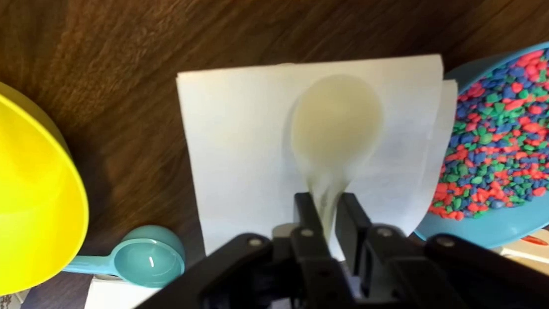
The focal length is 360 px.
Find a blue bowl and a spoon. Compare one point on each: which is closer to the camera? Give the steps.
Blue bowl: at (506, 223), depth ≈ 32.1 cm
Spoon: at (337, 115), depth ≈ 16.2 cm
Depths: 16.2 < 32.1
Closer to the camera: spoon
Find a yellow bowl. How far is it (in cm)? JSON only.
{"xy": [11, 191], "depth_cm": 28.8}
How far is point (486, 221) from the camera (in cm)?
32.5
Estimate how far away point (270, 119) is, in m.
0.163
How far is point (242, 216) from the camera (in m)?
0.191
